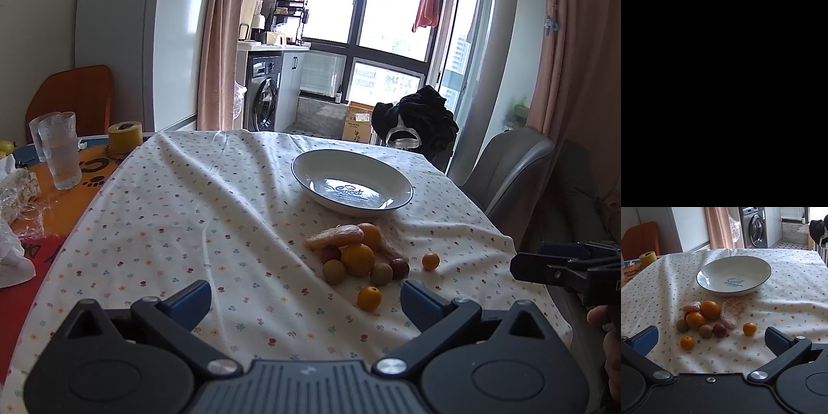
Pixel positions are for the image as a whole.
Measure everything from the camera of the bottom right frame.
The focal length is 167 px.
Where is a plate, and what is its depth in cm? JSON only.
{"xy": [706, 274], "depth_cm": 48.1}
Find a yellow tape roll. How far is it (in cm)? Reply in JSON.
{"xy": [647, 257], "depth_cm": 71.2}
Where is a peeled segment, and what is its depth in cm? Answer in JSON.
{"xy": [691, 307], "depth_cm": 33.1}
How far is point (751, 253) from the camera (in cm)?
61.7
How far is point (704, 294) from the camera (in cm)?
43.9
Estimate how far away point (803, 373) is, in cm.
5.2
